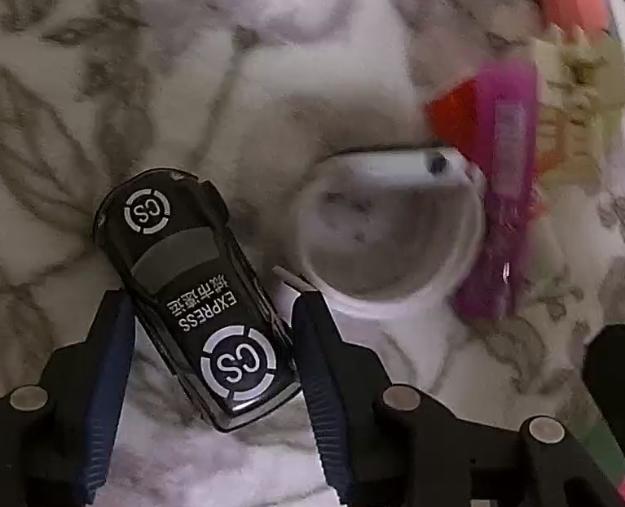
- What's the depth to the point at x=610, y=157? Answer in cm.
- Roughly 19.1 centimetres from the viewpoint.
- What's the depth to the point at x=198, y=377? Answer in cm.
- Roughly 11.3 centimetres from the viewpoint.
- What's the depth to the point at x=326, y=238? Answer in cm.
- Roughly 15.5 centimetres from the viewpoint.
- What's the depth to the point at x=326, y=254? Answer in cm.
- Roughly 15.5 centimetres from the viewpoint.
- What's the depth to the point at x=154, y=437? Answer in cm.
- Roughly 13.8 centimetres from the viewpoint.
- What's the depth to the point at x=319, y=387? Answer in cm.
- Roughly 10.0 centimetres from the viewpoint.
